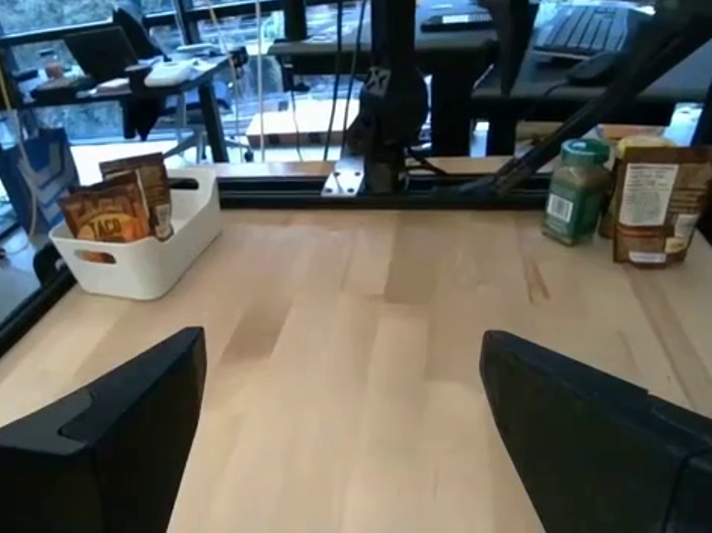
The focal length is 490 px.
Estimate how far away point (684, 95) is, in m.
0.725
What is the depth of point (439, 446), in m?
0.358
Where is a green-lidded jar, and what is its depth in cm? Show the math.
Position in the image: (579, 177)
Edges: (564, 242), (590, 139)
Size in pixels = sqrt((590 - 564)^2 + (242 - 139)^2) = 106 px
Physical size: about 11.0 cm
Depth = focal length * physical size / size in pixels = 490 * 11.0 / 106 = 50.8 cm
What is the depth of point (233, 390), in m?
0.432
